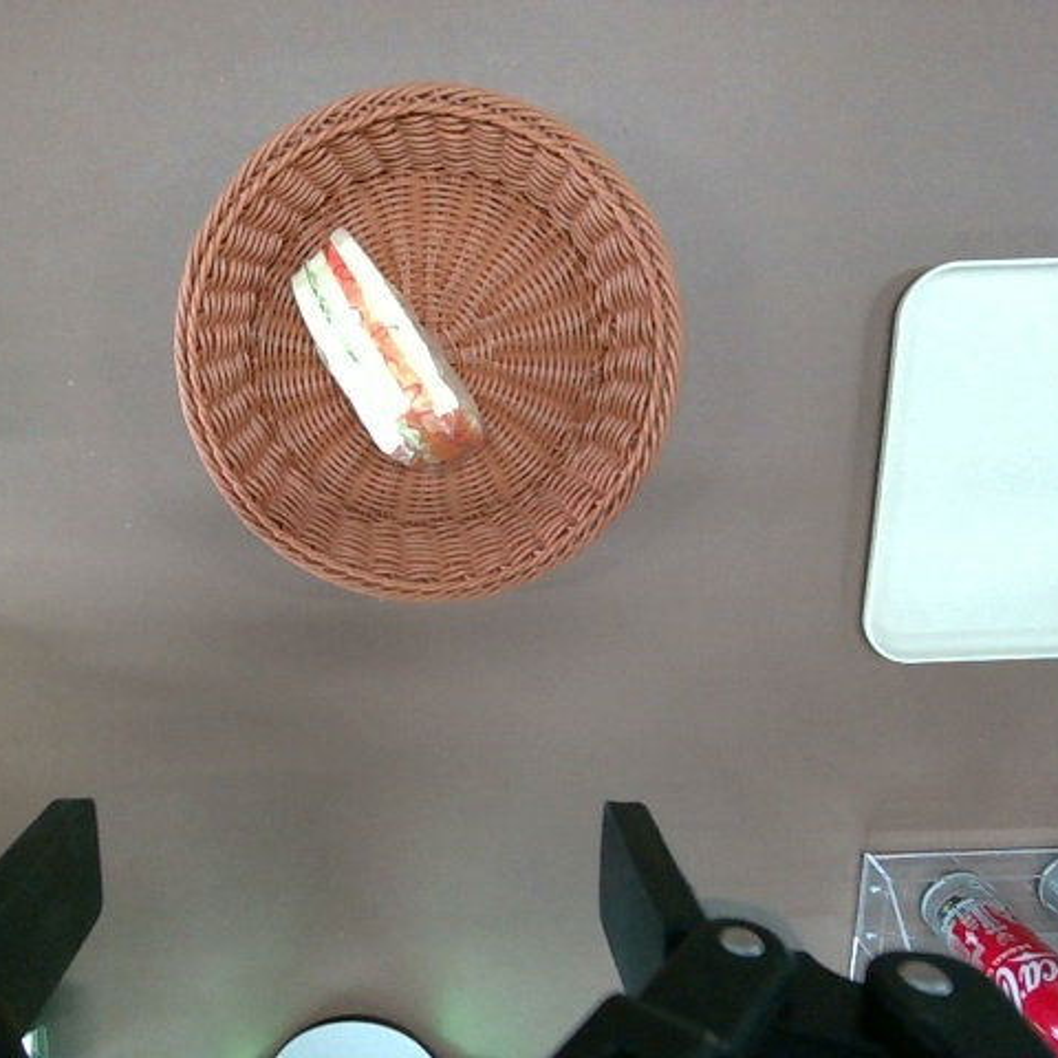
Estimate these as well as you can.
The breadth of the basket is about twenty-nine centimetres.
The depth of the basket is fifty-one centimetres.
